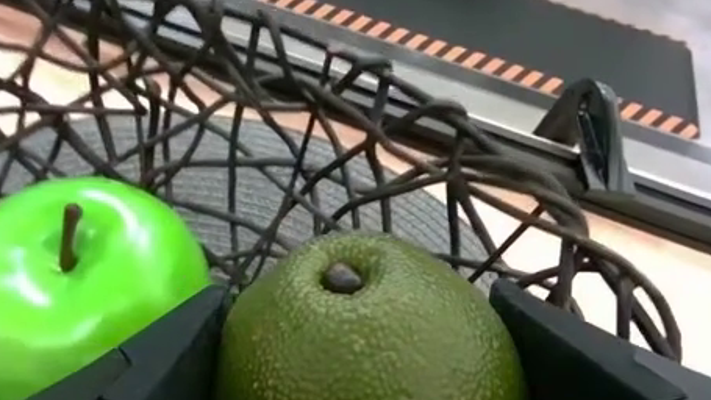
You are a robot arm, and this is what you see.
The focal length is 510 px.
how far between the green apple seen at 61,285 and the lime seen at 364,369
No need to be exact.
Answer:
100 millimetres
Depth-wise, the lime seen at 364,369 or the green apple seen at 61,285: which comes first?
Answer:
the lime
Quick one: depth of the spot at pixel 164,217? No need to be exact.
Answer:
158 millimetres
